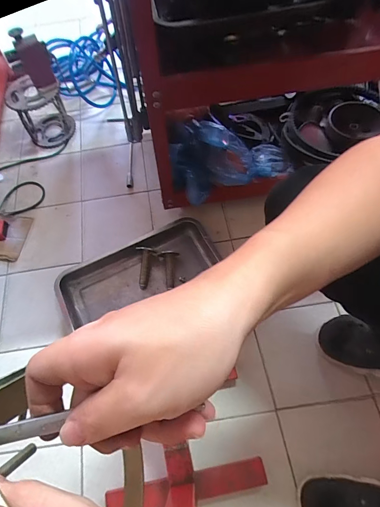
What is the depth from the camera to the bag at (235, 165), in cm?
72.2
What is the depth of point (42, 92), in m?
0.791
